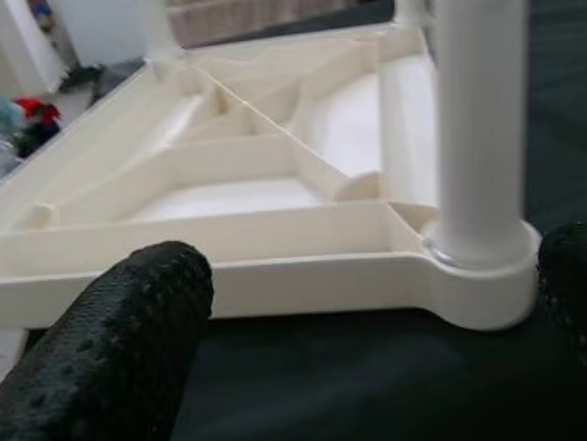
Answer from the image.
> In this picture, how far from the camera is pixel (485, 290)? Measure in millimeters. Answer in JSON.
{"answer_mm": 216}
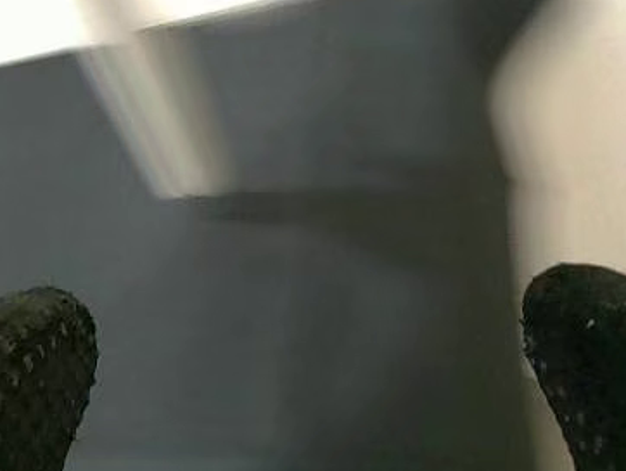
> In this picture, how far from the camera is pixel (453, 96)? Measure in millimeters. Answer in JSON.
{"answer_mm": 429}
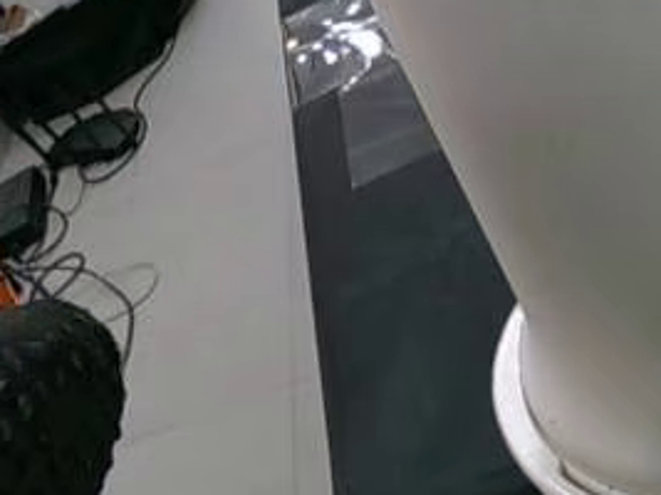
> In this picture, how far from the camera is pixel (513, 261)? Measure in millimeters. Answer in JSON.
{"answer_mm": 93}
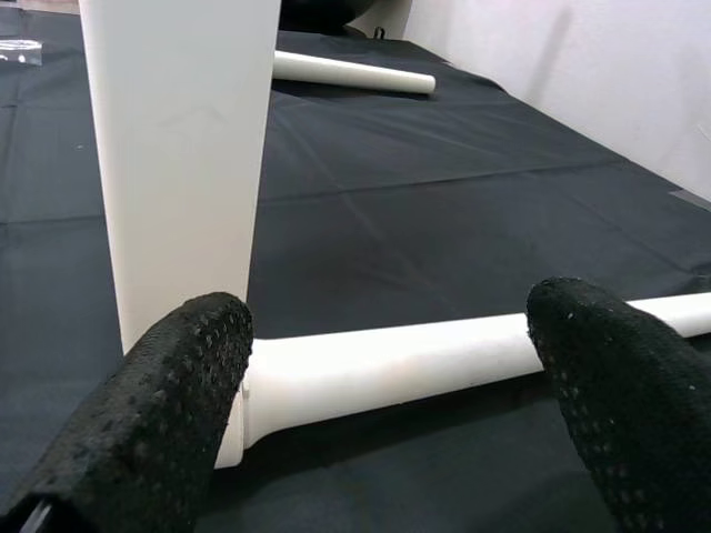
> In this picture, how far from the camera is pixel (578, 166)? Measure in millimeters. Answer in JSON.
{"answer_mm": 559}
